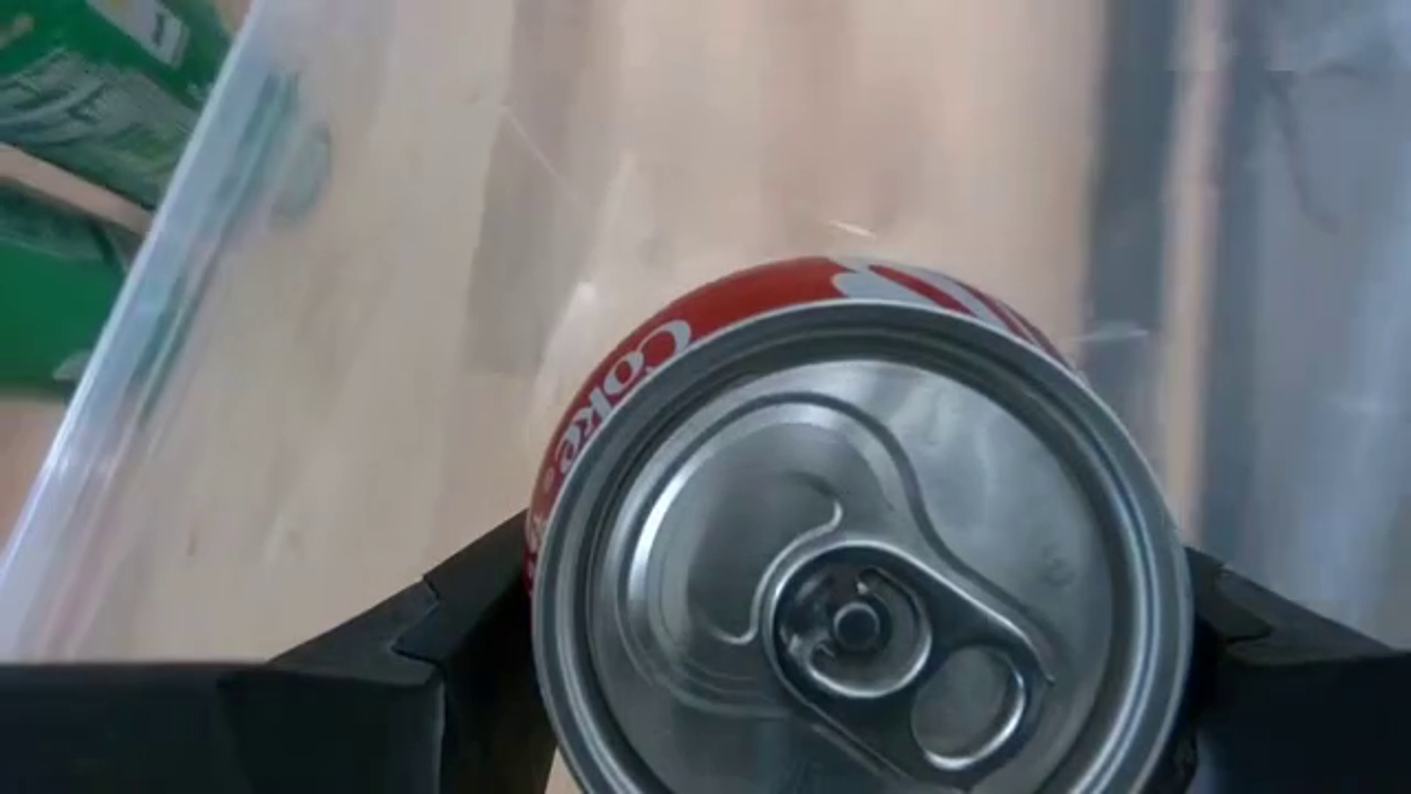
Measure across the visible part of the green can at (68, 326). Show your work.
Physical size ≈ 5.5 cm
Edge pixels: (68, 212), (68, 391)
Apparent size = 391 − 212 = 179 px
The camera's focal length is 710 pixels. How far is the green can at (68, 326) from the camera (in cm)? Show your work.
Depth = focal length × physical size ÷ apparent size = 710 × 5.5 ÷ 179 = 21.8 cm
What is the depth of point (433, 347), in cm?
25.6
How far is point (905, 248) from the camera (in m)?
0.265
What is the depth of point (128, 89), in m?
0.178
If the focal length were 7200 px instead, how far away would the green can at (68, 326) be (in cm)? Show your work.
Depth = focal length × physical size ÷ apparent size = 7200 × 5.5 ÷ 179 = 221.2 cm
